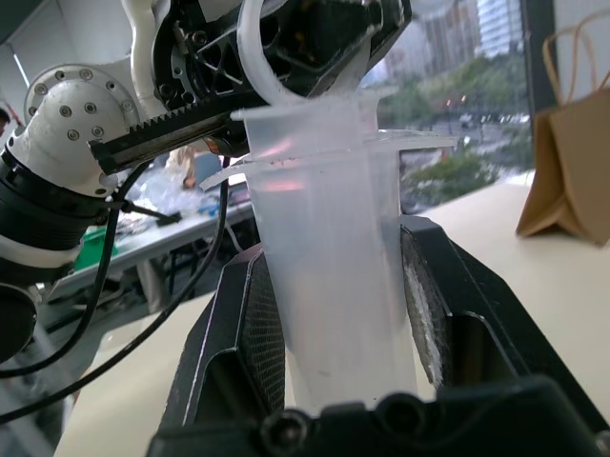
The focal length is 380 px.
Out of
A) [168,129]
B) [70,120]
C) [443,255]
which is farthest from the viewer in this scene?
[70,120]

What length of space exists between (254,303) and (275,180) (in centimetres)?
2.6

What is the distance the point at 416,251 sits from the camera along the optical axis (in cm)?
7.7

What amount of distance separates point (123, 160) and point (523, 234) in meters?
0.497

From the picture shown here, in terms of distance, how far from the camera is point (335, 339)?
8.9 centimetres

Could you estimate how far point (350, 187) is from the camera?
0.078 m

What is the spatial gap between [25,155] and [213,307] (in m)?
0.187

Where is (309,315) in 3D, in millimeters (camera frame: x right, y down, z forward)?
(2, 20, 88)

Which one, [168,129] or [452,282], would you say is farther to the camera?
[168,129]

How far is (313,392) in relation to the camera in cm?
9.5

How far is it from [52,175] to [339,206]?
188 mm

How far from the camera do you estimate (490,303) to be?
6.3 centimetres

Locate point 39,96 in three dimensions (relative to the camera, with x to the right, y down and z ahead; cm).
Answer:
(-13.3, -6.8, 19.0)

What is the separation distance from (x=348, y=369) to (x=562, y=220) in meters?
0.481

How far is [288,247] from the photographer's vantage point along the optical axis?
83mm

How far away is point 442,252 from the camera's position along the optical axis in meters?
0.075

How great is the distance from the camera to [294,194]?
0.080 m

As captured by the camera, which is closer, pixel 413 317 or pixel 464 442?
pixel 464 442

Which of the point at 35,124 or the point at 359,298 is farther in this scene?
the point at 35,124

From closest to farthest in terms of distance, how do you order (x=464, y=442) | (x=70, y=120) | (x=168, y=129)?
(x=464, y=442) → (x=168, y=129) → (x=70, y=120)

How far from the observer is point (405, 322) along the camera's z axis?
0.092 meters

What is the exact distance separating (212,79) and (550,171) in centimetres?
47.9

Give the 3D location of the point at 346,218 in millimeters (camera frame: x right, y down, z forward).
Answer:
(10, -2, 80)
